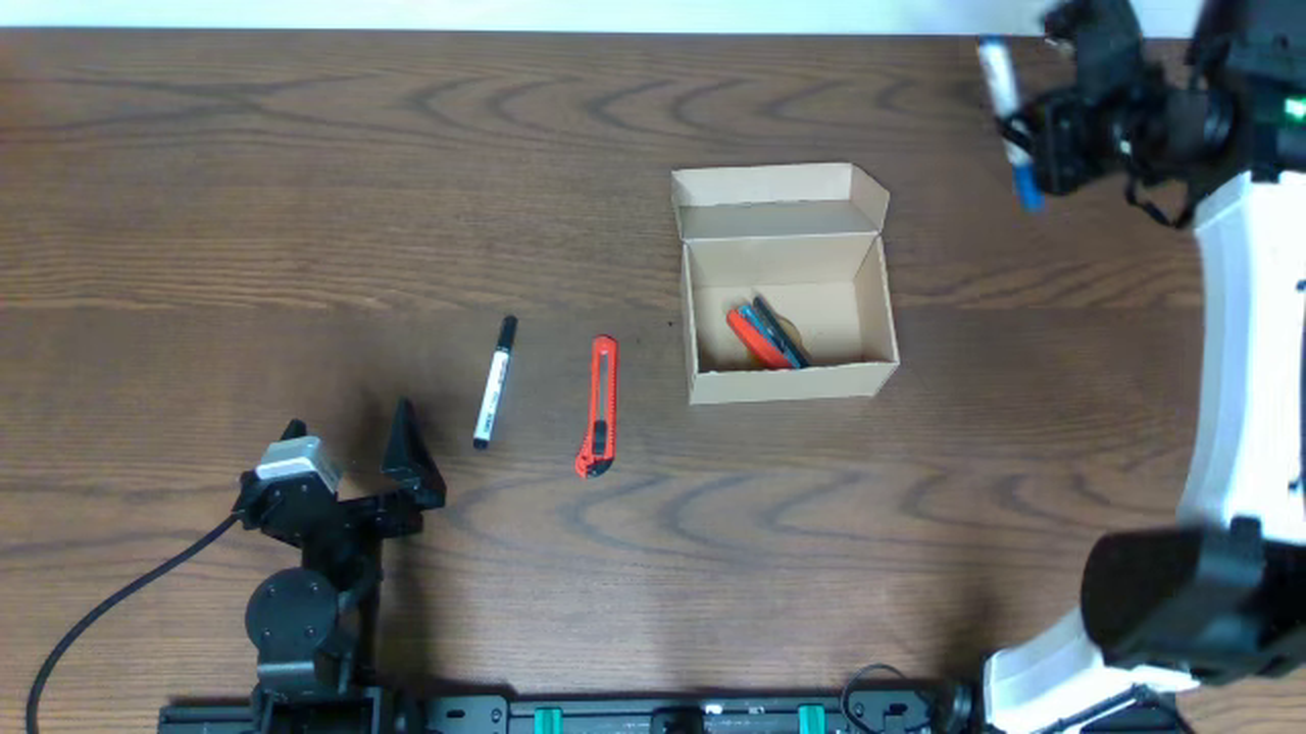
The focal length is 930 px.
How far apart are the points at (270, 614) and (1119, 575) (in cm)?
49.3
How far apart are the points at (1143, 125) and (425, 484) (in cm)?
54.4
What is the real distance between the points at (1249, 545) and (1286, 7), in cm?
29.9
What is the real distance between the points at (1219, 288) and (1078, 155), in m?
0.182
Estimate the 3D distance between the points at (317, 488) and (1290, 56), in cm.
67.5
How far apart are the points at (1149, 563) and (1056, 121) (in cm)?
30.6
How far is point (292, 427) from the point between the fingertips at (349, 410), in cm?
4.6
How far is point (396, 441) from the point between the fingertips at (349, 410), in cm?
7.4
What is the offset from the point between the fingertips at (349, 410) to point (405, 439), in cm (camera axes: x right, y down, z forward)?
5.7, 1.9, -4.9
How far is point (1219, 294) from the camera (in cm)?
47.8
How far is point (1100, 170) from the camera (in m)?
0.625
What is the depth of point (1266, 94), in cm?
46.8
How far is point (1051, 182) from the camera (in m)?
0.633
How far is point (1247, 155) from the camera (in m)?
0.460
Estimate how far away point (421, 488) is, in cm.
69.8
